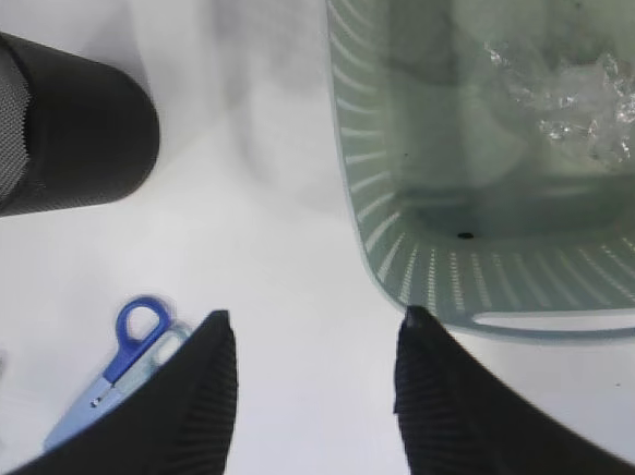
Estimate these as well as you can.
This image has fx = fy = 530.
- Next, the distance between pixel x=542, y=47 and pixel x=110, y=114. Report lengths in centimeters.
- 20.9 centimeters
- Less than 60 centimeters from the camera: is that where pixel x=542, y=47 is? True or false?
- True
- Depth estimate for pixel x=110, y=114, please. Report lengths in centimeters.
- 25.1 centimeters
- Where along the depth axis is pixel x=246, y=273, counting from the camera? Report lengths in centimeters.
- 30.4 centimeters
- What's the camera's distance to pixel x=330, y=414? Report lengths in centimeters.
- 30.7 centimeters
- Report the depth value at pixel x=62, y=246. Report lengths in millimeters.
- 322 millimeters
